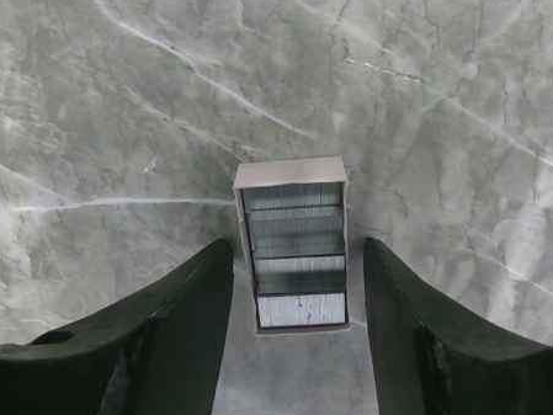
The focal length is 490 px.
How far into the scene is the small open white tray at (293, 175), counting from the camera? Answer in a sentence.
=> Relative to the camera, the small open white tray at (293, 175) sits at a depth of 130 millimeters.
How far into the scene is the spot at pixel (184, 112), counting from the camera? Answer in a sentence.
=> Relative to the camera, the spot at pixel (184, 112) sits at a depth of 133 millimeters.
How far into the scene is the spot at pixel (317, 84), counting from the camera? Answer in a sentence.
=> Relative to the camera, the spot at pixel (317, 84) sits at a depth of 127 millimeters.
How far into the scene is the spot at pixel (549, 371), counting from the camera? Answer in a sentence.
=> Relative to the camera, the spot at pixel (549, 371) sits at a depth of 36 millimeters.
How far into the scene is the spot at pixel (48, 233), counting from the camera? Answer in a sentence.
=> Relative to the camera, the spot at pixel (48, 233) sits at a depth of 153 millimeters.
How far into the scene is the spot at pixel (11, 294), counting from the camera? Answer in a sentence.
=> Relative to the camera, the spot at pixel (11, 294) sits at a depth of 165 millimeters.
Using depth, how far is the small open white tray at (293, 175) from the spot at pixel (11, 294)? Answer in a sentence.
=> Measured in 3D, the distance from the small open white tray at (293, 175) to the spot at pixel (11, 294) is 104 millimeters.
Estimate the camera's range to the spot at pixel (115, 243). Answer in a sentence.
=> The estimated depth of the spot at pixel (115, 243) from the camera is 154 millimeters.
